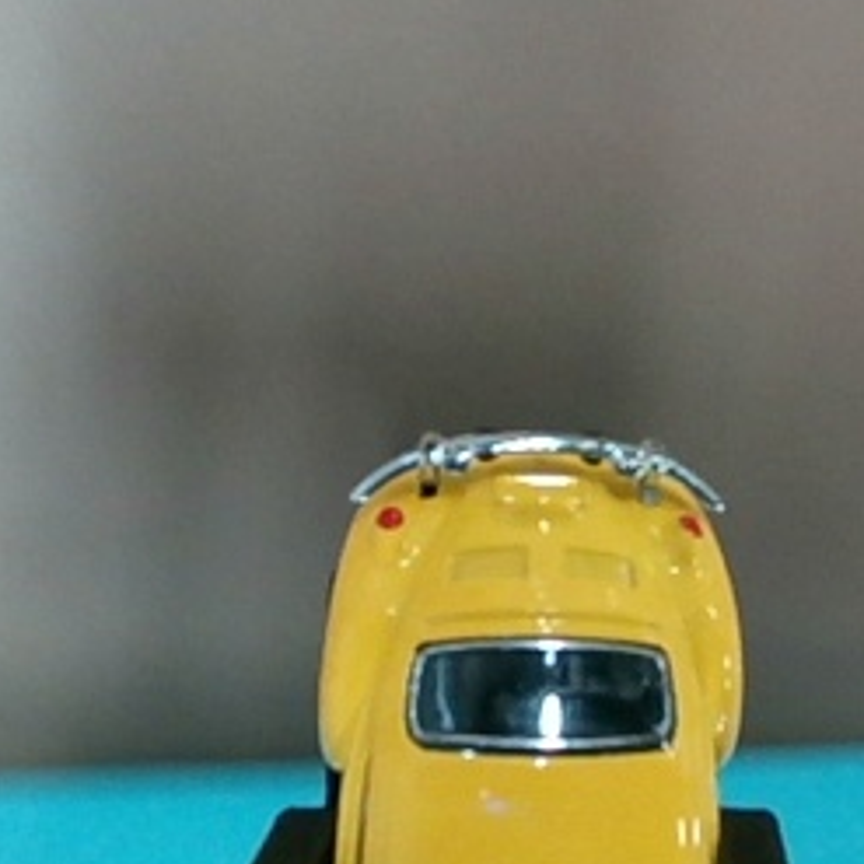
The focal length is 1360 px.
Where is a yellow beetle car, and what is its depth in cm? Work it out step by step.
Position in the image: (533, 620)
Endpoints: (342, 813), (716, 819)
Size in the image = sqrt((716 - 342)**2 + (819 - 813)**2) = 374 px
Physical size ~ 3.8 cm
Depth = focal length * physical size / size in the image = 1360 * 3.8 / 374 = 13.8 cm
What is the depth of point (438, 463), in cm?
15.4
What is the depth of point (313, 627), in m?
0.311
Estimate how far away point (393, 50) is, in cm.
29.8
